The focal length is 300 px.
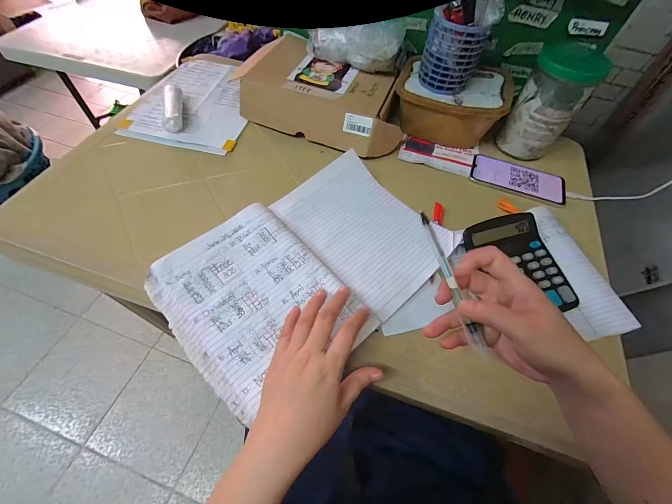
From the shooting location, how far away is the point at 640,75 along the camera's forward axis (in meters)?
1.18

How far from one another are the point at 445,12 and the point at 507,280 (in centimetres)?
42.4

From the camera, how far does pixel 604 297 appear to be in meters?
0.39

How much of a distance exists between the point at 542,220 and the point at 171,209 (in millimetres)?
567

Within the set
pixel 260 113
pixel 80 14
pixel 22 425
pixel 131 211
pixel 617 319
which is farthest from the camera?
pixel 80 14

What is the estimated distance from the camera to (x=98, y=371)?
3.109ft

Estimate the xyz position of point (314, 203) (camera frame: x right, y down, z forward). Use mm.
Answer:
(-35, -77, 478)

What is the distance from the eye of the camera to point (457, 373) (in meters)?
0.35

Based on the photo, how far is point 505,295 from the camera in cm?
27.5

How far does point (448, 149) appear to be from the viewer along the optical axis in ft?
1.89

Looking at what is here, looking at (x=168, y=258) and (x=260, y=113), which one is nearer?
(x=168, y=258)

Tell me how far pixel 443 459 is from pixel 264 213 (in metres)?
0.42

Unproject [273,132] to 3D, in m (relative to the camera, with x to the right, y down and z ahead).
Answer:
(-0.118, -0.225, 0.562)

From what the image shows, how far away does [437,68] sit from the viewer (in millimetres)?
490

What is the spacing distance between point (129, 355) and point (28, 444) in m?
0.30

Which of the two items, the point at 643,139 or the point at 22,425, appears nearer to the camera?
the point at 22,425

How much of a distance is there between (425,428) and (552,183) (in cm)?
46.2

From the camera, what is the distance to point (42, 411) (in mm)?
869

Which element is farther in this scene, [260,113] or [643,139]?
[643,139]

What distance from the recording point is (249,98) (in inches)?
21.67

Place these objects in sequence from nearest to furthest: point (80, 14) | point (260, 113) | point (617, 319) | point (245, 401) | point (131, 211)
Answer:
point (245, 401) → point (617, 319) → point (131, 211) → point (260, 113) → point (80, 14)

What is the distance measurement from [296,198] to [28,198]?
38.3 centimetres

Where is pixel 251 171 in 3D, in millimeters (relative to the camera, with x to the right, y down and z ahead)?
(-148, -142, 525)
